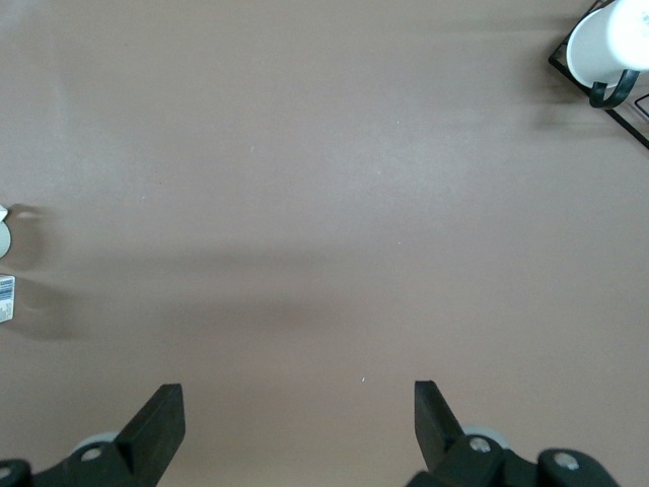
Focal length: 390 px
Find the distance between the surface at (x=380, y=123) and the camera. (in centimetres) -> roughly 57.9 centimetres
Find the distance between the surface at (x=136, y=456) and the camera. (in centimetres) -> roughly 11.4 centimetres
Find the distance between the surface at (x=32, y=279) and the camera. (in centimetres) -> roughly 62.9 centimetres
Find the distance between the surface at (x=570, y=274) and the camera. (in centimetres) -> roughly 59.1 centimetres
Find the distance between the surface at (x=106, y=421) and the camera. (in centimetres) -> roughly 65.1 centimetres
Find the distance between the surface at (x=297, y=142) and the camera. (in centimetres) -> roughly 58.8 centimetres
